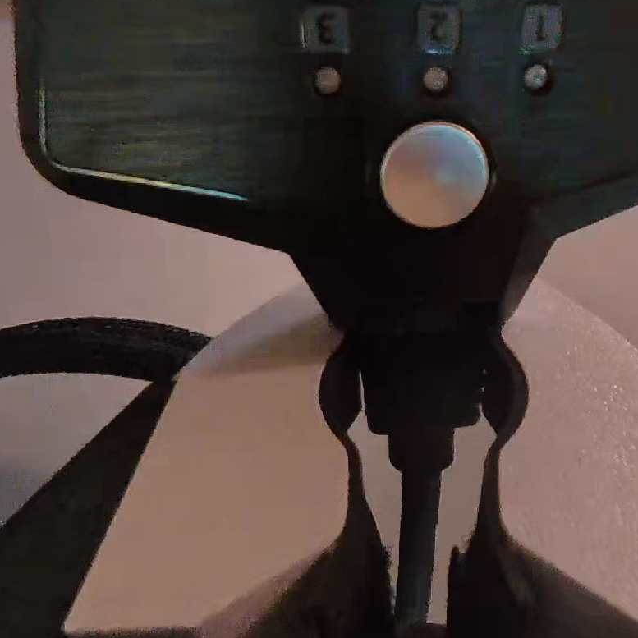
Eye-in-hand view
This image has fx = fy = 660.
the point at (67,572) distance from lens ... 0.07 m
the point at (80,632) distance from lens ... 0.07 m
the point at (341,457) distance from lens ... 0.08 m
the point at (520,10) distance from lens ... 0.07 m
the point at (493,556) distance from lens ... 0.07 m
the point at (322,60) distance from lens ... 0.08 m
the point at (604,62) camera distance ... 0.08 m
